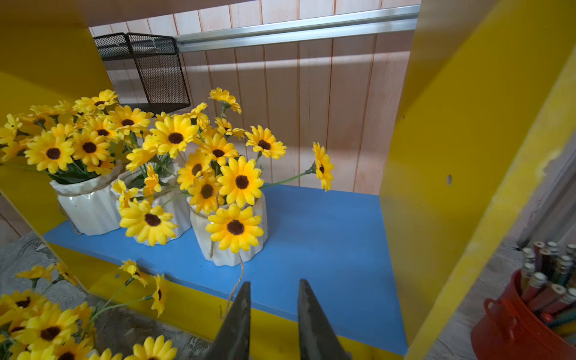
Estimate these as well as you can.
Which vertical rule-of-thirds line is the red pencil cup at pixel (511,335) nearer to: left or right?
Options: right | left
right
To put the red pencil cup at pixel (511,335) dead centre, is aiming the camera a bit more to the left the correct fix?
Options: yes | no
no
